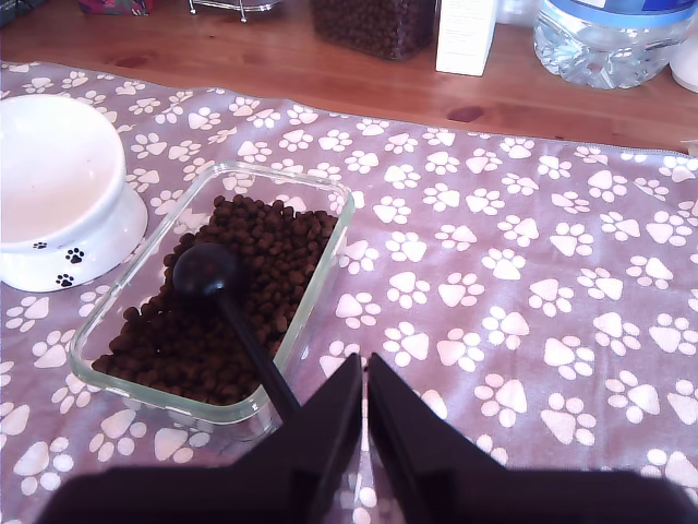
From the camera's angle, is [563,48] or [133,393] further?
[563,48]

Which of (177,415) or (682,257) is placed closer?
(177,415)

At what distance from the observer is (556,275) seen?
0.372 meters

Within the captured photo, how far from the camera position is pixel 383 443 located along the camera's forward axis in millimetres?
99

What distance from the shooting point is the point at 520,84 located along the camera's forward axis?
1.814 ft

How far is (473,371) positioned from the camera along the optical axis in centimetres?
32.2

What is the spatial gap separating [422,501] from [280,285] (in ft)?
0.871

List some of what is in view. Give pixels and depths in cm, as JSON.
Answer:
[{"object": "spoon", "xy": [208, 274], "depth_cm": 30.4}, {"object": "dish", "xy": [328, 263], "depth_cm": 31.1}]

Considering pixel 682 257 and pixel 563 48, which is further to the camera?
pixel 563 48

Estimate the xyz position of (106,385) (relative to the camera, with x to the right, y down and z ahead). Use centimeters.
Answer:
(-12.9, 6.3, 25.7)

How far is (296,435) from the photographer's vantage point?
8.8cm

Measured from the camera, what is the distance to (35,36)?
654 mm

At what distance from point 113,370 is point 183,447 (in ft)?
0.201

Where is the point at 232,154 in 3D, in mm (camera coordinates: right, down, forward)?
(-119, -106, 475)

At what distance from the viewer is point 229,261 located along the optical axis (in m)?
0.311

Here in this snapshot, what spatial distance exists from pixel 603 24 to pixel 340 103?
0.889ft

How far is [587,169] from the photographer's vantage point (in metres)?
0.448

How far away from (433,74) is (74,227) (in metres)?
0.412
